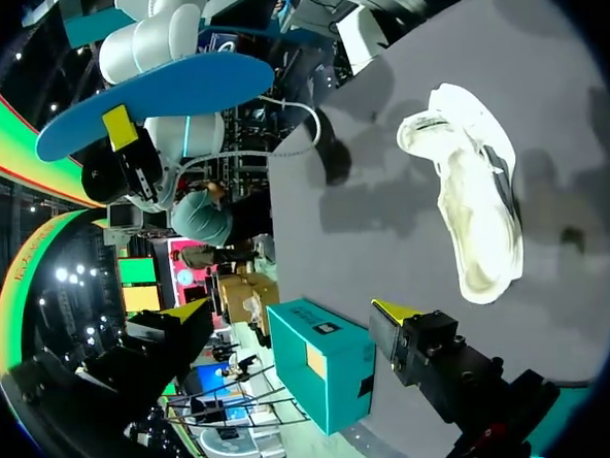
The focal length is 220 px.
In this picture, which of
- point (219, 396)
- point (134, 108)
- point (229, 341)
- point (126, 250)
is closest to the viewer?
point (134, 108)

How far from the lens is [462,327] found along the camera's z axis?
258 millimetres

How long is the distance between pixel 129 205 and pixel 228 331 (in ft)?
18.05

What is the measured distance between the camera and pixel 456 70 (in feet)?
0.69

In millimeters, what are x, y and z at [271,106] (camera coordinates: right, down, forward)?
(-452, -1665, 2623)

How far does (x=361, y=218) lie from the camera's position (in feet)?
1.56

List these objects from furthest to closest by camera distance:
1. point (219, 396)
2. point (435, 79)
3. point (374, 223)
point (219, 396) → point (374, 223) → point (435, 79)

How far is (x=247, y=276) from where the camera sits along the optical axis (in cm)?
356.2

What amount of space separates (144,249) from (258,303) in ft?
15.52

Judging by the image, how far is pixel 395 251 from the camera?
0.40 meters

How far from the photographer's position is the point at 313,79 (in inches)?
74.16

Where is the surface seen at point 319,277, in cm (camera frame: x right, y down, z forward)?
(4.6, 15.0, 65.5)

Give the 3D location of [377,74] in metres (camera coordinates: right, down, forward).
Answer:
(0.158, -0.329, 0.363)

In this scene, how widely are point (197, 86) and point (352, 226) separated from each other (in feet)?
1.42

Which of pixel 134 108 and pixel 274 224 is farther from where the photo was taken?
pixel 274 224

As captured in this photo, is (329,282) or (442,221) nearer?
(442,221)

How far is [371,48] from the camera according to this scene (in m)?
0.59

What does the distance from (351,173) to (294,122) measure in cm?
214.1

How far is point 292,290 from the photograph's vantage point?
847mm

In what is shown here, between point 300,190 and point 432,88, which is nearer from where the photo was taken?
point 432,88

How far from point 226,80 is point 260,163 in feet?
8.33

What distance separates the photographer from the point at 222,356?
17.871ft

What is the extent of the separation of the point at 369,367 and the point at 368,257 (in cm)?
27.2
